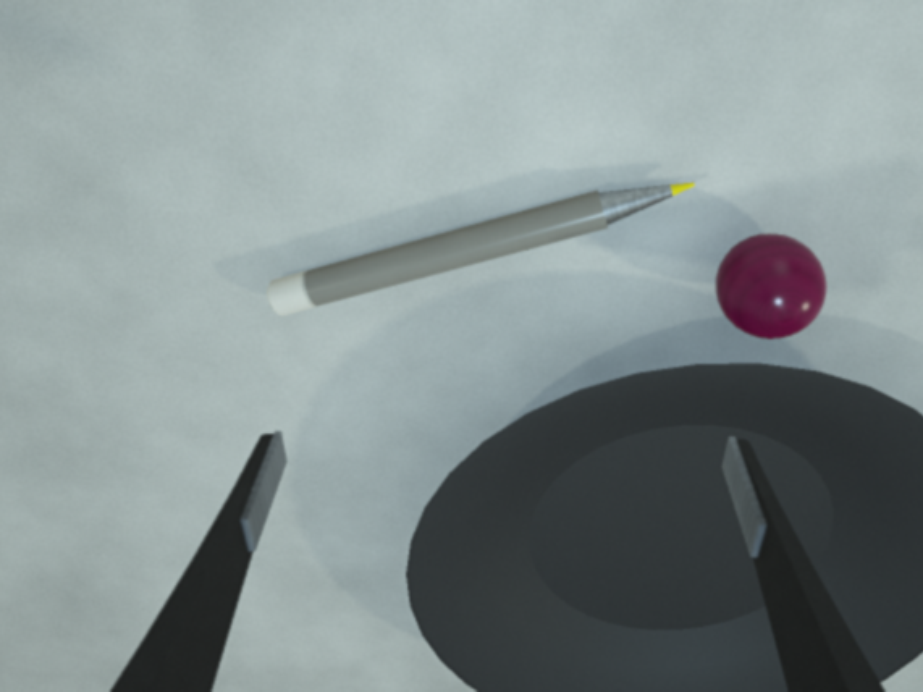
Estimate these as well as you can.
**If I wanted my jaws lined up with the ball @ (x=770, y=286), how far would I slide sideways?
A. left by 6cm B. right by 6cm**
B

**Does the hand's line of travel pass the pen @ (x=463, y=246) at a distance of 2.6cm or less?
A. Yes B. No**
A

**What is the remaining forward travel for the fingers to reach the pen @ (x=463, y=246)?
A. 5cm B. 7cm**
B

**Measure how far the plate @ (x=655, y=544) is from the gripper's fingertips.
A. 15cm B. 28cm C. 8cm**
A

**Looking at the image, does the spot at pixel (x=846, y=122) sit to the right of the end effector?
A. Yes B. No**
A

